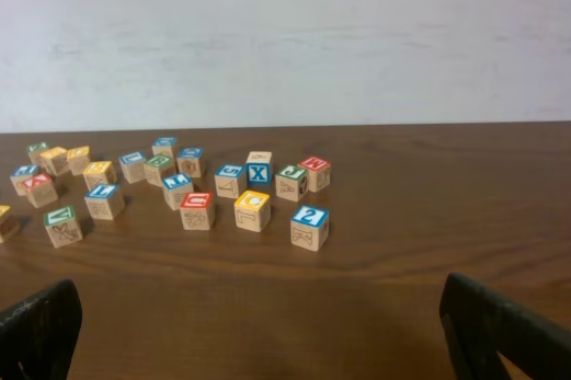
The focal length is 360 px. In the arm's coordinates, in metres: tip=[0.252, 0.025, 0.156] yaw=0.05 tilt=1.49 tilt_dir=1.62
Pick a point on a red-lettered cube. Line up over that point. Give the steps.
Red-lettered cube: pixel (197, 209)
Spot straight below the gripper: below the picture
Gap right in the picture ~ -0.072 m
Gap up in the picture ~ 0.247 m
Picture right, in the arm's axes = (cos(yaw), sin(yaw)) = (cos(0.05), sin(0.05)) = (0.999, 0.050)
Picture up, in the arm's axes = (-sin(yaw), cos(yaw)) = (-0.050, 0.999)
Move = gap right * picture right + gap up * picture up = -0.072 * (0.999, 0.050) + 0.247 * (-0.050, 0.999) = (-0.084, 0.243) m
Goal = tip + move = (0.252, 0.025) + (-0.084, 0.243) = (0.168, 0.268) m
Distance to move = sqrt((-0.084)**2 + 0.243**2) = 0.257 m
Lined up before the move (within 0.02 m)? 0.257 >= 0.02, so no
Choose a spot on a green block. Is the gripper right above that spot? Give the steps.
Green block: pixel (58, 216)
Spot straight below the gripper: below the picture
Gap right in the picture ~ -0.221 m
Gap up in the picture ~ 0.245 m
Picture right, in the arm's axes = (cos(yaw), sin(yaw)) = (cos(0.05), sin(0.05)) = (0.999, 0.050)
Picture up, in the arm's axes = (-sin(yaw), cos(yaw)) = (-0.050, 0.999)
Move = gap right * picture right + gap up * picture up = -0.221 * (0.999, 0.050) + 0.245 * (-0.050, 0.999) = (-0.233, 0.234) m
Goal = tip + move = (0.252, 0.025) + (-0.233, 0.234) = (0.019, 0.259) m
Distance to move = sqrt((-0.233)**2 + 0.234**2) = 0.330 m
Lined up (within 0.02 m)? 0.330 >= 0.02, so no
